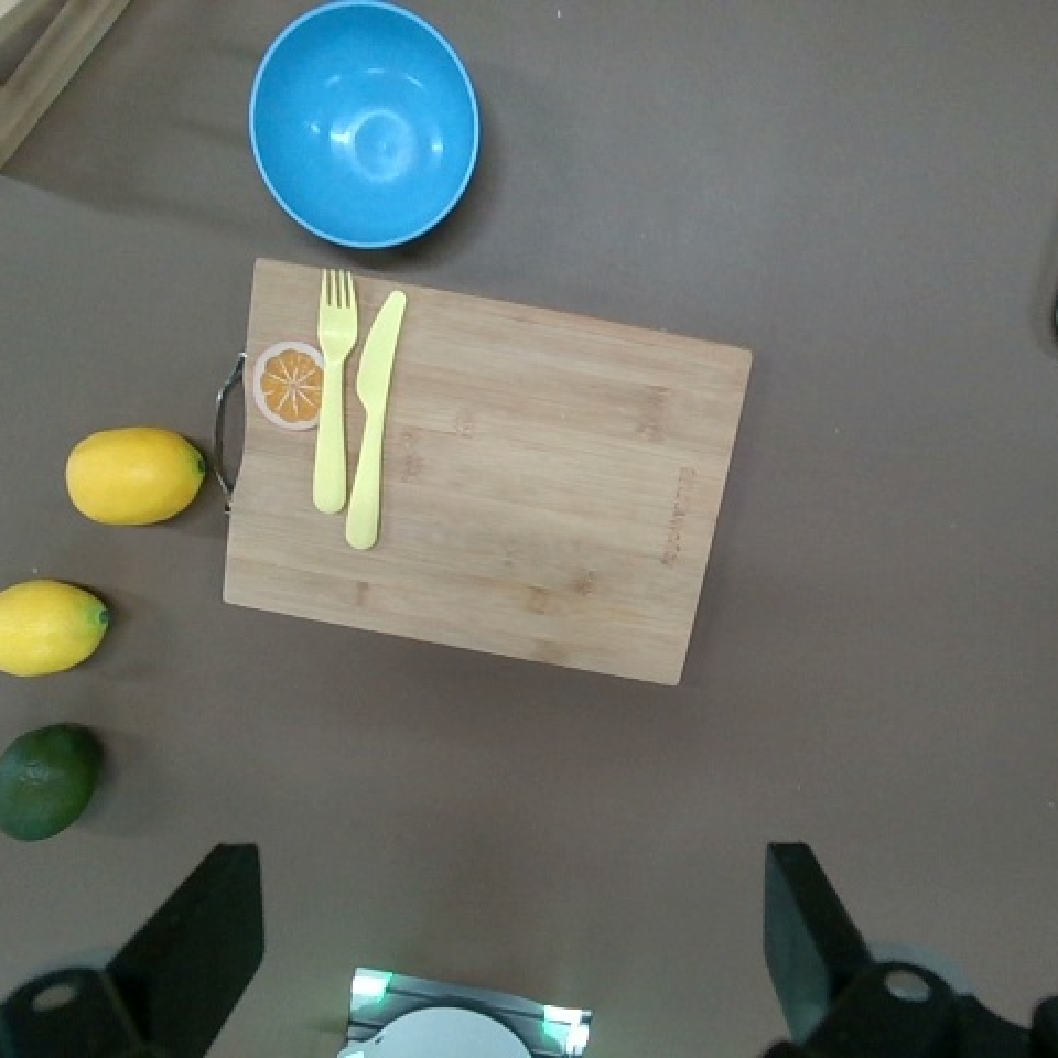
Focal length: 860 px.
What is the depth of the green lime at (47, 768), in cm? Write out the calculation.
Actual size ~ 7.9 cm
Edges: (30, 839), (58, 726)
Apparent size = sqrt((58 - 30)**2 + (839 - 726)**2) = 116 px
Depth = focal length * actual size / apparent size = 860 * 7.9 / 116 = 58.6 cm
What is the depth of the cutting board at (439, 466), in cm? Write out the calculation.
Actual size ~ 32.3 cm
Edges: (245, 429), (714, 519)
Apparent size = sqrt((714 - 245)**2 + (519 - 429)**2) = 478 px
Depth = focal length * actual size / apparent size = 860 * 32.3 / 478 = 58.1 cm
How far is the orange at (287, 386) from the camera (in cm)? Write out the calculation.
Actual size ~ 5.6 cm
Edges: (287, 342), (287, 428)
Apparent size = 428 - 342 = 86 px
Depth = focal length * actual size / apparent size = 860 * 5.6 / 86 = 56.0 cm
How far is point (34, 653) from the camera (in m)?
0.568
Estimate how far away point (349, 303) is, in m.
0.551
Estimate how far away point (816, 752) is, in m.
0.626
